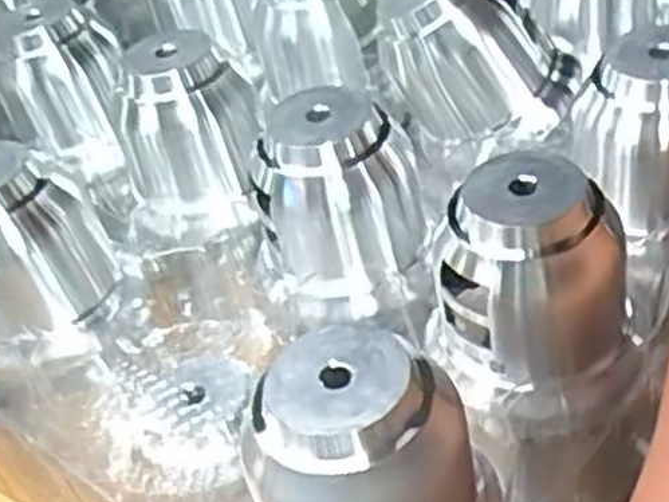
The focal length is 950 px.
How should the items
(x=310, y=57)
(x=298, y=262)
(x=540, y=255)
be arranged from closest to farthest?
(x=540, y=255) → (x=298, y=262) → (x=310, y=57)

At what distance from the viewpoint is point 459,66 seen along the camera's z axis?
1.482 feet

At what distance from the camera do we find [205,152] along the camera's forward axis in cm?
48.6

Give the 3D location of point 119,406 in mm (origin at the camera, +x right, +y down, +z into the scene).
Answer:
(-94, 68, 420)

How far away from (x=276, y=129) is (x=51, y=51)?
210mm

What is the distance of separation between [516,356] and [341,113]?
0.432 feet

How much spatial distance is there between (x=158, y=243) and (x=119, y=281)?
0.130ft

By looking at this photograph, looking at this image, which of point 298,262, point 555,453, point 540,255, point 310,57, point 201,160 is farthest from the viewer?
point 310,57

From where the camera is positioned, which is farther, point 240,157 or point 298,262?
point 240,157

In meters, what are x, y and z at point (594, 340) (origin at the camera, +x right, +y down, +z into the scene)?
(0.101, 0.034, 0.358)

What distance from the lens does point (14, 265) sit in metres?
0.432

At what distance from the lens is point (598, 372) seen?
14.29 inches

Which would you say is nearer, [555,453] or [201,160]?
[555,453]

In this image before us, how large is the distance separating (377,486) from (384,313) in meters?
0.161

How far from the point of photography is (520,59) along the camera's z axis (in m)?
0.458

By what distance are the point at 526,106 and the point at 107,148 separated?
0.252 meters

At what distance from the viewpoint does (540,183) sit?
348mm

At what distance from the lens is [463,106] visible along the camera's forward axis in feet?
1.534

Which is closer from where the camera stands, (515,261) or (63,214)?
(515,261)

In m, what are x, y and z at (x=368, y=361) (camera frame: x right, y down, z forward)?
(0.011, 0.035, 0.294)

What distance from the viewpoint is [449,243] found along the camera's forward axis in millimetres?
369

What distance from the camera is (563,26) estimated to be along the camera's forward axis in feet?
1.738
